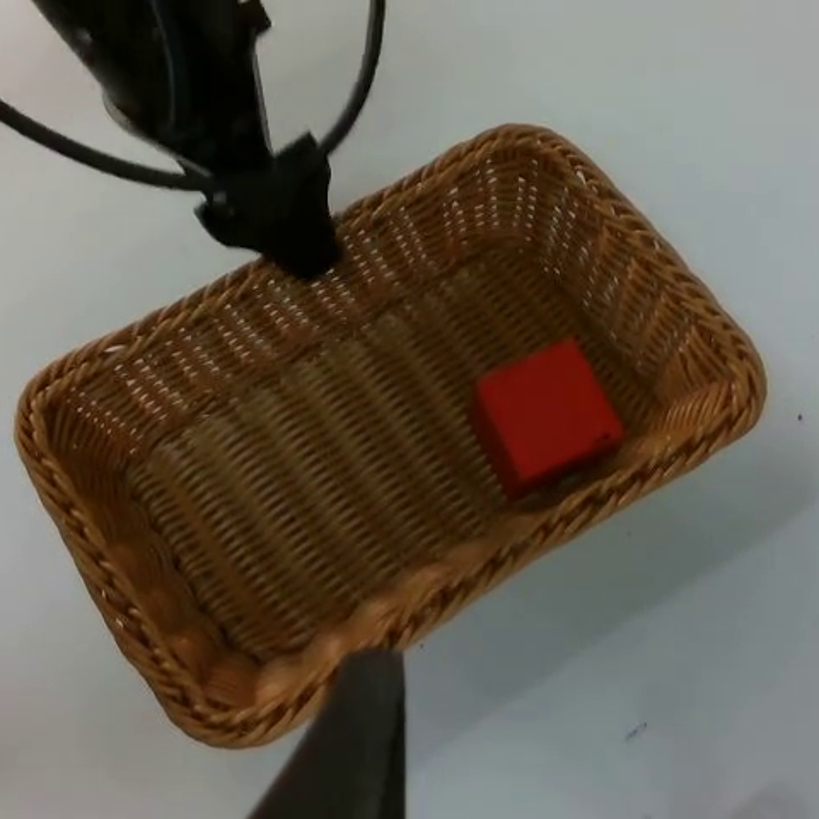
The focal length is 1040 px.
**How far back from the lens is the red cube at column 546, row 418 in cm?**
The camera is 44.3 cm from the red cube at column 546, row 418.

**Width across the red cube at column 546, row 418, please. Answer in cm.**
Somewhere near 5.8 cm.

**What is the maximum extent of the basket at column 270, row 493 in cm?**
About 29.4 cm.

